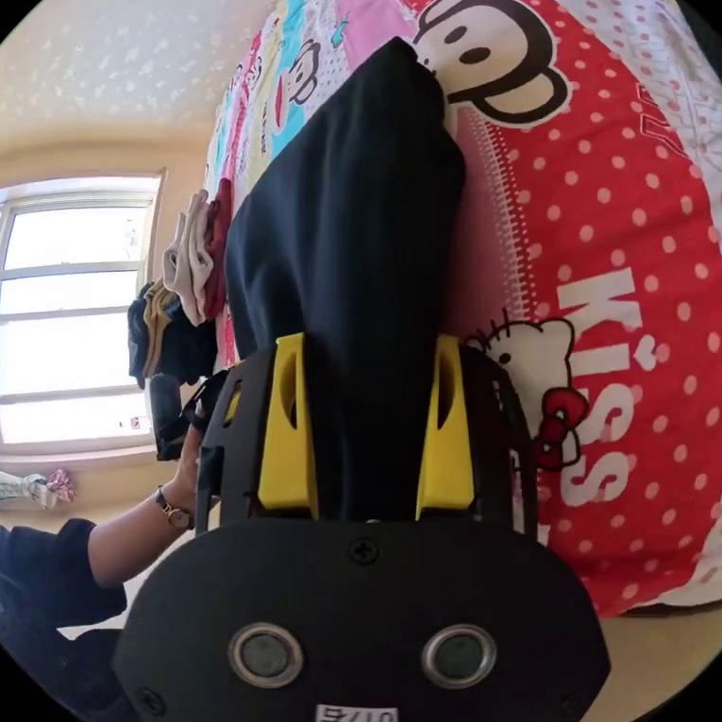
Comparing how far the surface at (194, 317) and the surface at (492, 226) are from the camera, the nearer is the surface at (492, 226).
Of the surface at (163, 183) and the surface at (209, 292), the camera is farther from the surface at (163, 183).
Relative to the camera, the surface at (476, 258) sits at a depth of 13.8 cm.
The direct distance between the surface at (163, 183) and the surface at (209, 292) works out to 159.9 cm.
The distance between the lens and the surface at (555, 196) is 9.9 cm.
